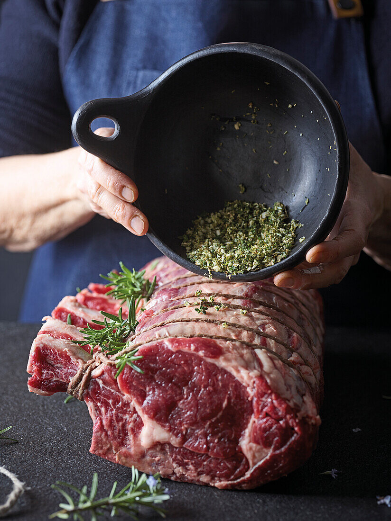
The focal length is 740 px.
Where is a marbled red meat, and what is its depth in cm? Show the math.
Pixel: (196, 378)
Endpoints: (29, 359), (321, 392)
Size in pixels = sqrt((321 - 29)^2 + (392 - 359)^2) = 294 px
Actual size: about 22.0 cm
Depth = focal length * actual size / size in pixels = 740 * 22.0 / 294 = 55.4 cm
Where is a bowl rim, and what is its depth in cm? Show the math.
Pixel: (339, 146)
Endpoints: (266, 46), (274, 273)
Size in pixels = sqrt((274 - 266)^2 + (273 - 46)^2) = 227 px
Actual size: about 16.5 cm
Depth = focal length * actual size / size in pixels = 740 * 16.5 / 227 = 53.8 cm
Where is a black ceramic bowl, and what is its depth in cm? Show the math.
Pixel: (220, 154)
Endpoints: (72, 129), (348, 156)
Size in pixels = sqrt((348 - 72)^2 + (156 - 129)^2) = 277 px
Actual size: about 22.1 cm
Depth = focal length * actual size / size in pixels = 740 * 22.1 / 277 = 59.0 cm
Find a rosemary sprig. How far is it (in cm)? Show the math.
Pixel: (115, 336)
Endpoints: (108, 313), (122, 369)
Size in pixels = sqrt((122 - 108)^2 + (369 - 313)^2) = 58 px
Actual size: about 4.7 cm
Depth = focal length * actual size / size in pixels = 740 * 4.7 / 58 = 60.0 cm
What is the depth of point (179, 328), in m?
0.557
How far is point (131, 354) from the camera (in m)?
0.548
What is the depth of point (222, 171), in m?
0.620
